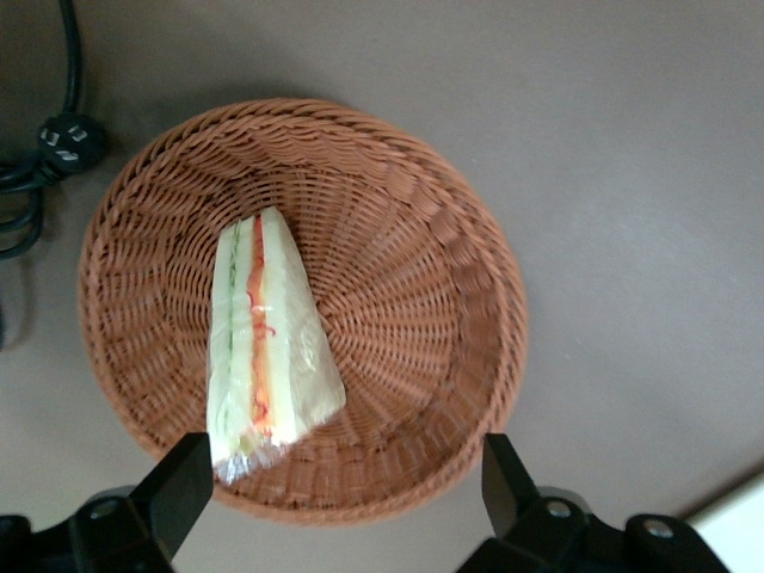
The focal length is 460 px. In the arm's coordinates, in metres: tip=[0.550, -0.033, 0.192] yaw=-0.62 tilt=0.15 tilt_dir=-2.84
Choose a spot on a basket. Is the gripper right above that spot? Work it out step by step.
Basket: pixel (412, 267)
Where the gripper would land: (389, 298)
Error right in the picture ≈ 0.017 m
Error up in the picture ≈ 0.022 m
Picture right, in the arm's axes = (cos(yaw), sin(yaw)) = (cos(-0.62), sin(-0.62)) = (0.814, -0.581)
Picture up, in the arm's axes = (-sin(yaw), cos(yaw)) = (0.581, 0.814)
Move = error right × picture right + error up × picture up = 0.017 × (0.814, -0.581) + 0.022 × (0.581, 0.814) = (0.027, 0.008) m
Target = tip + move = (0.550, -0.033) + (0.027, 0.008) = (0.577, -0.025) m
Distance to move = √(0.027² + 0.008²) = 0.028 m
Lined up (within 0.02 m)? 0.028 ≥ 0.02, so no
